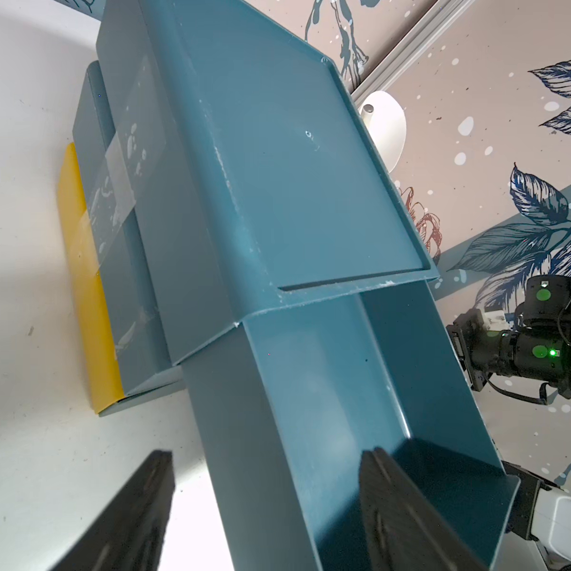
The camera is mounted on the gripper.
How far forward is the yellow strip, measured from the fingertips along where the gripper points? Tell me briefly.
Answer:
108 mm forward.
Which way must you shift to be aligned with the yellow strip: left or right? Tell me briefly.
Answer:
I'd say left.
